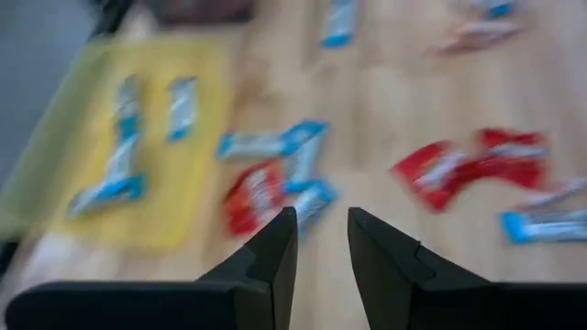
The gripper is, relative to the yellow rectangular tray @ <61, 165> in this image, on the right.
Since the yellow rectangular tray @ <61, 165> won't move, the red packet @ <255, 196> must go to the left in the image to meet it.
